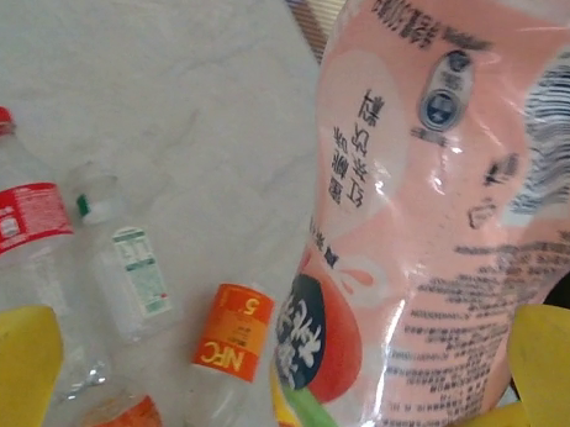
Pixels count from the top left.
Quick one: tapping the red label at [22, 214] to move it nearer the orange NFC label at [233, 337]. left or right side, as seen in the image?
left
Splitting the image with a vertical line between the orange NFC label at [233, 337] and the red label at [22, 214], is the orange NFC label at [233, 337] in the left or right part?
right
